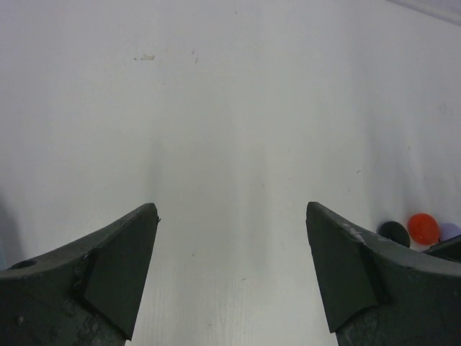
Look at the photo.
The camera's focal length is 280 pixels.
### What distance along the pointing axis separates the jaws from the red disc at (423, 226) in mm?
123mm.

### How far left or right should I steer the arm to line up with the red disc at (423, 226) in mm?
Right: 289mm.

